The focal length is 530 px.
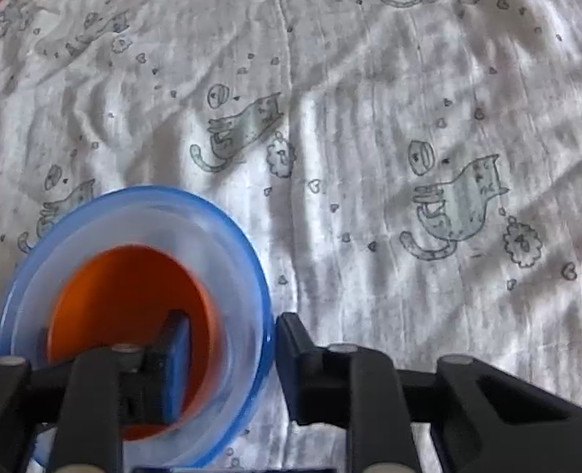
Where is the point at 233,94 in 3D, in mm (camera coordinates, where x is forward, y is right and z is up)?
(244, -27, 68)

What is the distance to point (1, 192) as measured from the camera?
25.8 centimetres

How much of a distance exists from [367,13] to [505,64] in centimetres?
7.5

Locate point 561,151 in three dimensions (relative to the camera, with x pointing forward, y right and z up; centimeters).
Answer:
(18.7, 10.8, 3.1)

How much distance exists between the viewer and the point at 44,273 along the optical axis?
0.158 m

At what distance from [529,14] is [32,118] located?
0.903 feet

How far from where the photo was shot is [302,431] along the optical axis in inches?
6.88

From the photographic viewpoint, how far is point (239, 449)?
6.95 inches

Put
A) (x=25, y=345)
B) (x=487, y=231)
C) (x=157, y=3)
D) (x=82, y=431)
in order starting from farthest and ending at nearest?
(x=157, y=3), (x=487, y=231), (x=25, y=345), (x=82, y=431)

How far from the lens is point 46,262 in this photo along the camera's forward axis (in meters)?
0.158

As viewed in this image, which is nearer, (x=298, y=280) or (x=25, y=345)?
(x=25, y=345)

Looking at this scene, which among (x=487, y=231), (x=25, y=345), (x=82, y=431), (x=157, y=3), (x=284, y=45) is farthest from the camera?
(x=157, y=3)

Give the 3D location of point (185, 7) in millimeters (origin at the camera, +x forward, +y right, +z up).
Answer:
(283, -60, 133)

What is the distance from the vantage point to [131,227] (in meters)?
0.156

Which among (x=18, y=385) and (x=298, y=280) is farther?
(x=298, y=280)

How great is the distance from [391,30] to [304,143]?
7.5 centimetres

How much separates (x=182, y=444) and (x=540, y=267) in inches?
5.20

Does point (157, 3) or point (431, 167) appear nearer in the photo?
point (431, 167)

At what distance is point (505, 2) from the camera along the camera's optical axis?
0.723 feet

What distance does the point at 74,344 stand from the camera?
0.148 meters

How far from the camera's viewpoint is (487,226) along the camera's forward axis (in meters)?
0.187

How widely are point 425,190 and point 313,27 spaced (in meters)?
0.109

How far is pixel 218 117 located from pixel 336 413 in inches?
6.73
